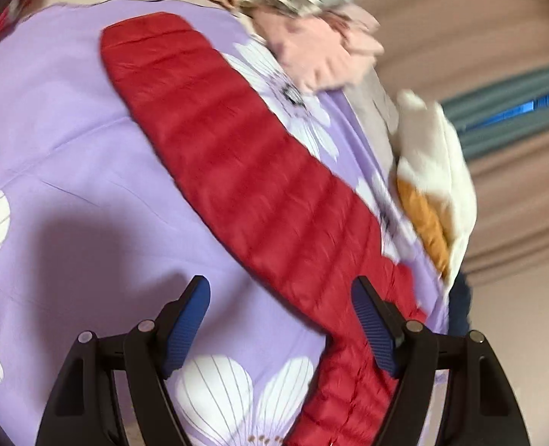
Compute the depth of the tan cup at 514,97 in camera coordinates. No tan cup visible.
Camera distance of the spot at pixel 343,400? 18.7 centimeters.
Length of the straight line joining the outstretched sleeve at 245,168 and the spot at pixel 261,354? 15.5 centimeters.
